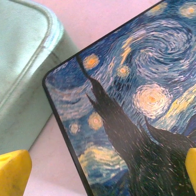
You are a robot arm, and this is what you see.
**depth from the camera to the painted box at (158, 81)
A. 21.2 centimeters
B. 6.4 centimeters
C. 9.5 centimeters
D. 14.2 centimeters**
D

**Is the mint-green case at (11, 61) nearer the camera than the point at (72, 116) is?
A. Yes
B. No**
B

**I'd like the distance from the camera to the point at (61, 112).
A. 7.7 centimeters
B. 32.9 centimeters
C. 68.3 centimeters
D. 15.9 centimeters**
D

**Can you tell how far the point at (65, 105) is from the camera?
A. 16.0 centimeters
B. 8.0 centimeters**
A

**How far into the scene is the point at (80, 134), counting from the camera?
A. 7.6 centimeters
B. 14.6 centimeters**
B

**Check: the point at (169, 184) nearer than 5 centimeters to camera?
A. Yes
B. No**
B

